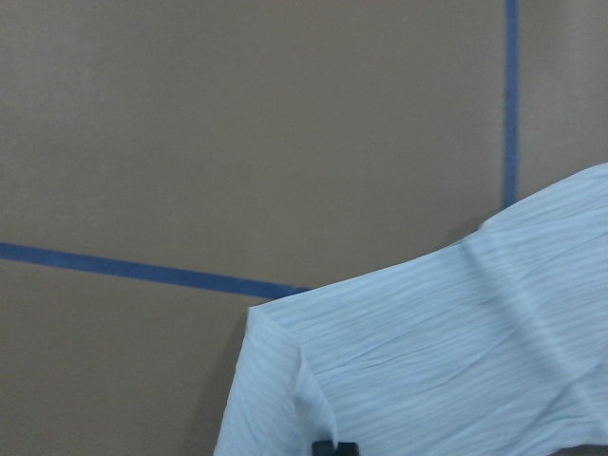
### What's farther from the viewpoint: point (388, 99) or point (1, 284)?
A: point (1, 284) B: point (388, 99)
B: point (388, 99)

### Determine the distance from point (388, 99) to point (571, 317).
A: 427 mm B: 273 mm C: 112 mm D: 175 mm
D: 175 mm

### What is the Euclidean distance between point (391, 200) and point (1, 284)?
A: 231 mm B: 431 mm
A: 231 mm

